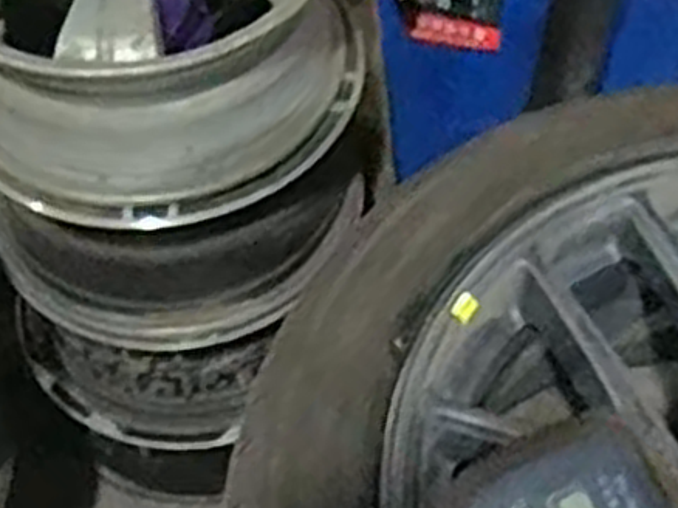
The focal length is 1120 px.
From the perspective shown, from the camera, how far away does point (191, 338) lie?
1293 mm

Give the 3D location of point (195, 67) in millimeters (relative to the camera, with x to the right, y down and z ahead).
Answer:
(-129, -168, 998)

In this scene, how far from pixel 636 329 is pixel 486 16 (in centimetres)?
58.2

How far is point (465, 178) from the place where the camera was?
70.9 cm

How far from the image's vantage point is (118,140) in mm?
1054

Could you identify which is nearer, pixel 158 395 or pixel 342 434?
pixel 342 434

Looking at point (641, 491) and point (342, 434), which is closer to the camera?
point (641, 491)

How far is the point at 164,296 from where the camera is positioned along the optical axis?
4.121 feet

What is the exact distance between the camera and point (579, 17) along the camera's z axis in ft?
3.572

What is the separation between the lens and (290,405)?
0.619 m

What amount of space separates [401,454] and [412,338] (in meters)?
0.068

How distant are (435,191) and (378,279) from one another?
80 mm

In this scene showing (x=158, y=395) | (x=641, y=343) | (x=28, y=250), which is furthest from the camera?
(x=158, y=395)

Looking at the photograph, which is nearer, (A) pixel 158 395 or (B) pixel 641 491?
(B) pixel 641 491

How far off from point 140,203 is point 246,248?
154mm

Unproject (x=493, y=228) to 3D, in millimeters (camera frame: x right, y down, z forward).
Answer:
(91, -16, 679)

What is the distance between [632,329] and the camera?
0.840m

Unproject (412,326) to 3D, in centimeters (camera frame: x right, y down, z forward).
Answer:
(4.1, 4.0, 63.9)

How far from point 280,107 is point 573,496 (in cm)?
72.4

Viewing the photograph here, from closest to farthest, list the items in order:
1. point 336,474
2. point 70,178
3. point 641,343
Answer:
point 336,474
point 641,343
point 70,178

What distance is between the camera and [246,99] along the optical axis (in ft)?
3.523

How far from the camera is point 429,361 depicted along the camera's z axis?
633 millimetres

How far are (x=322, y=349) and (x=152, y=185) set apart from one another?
0.509 meters
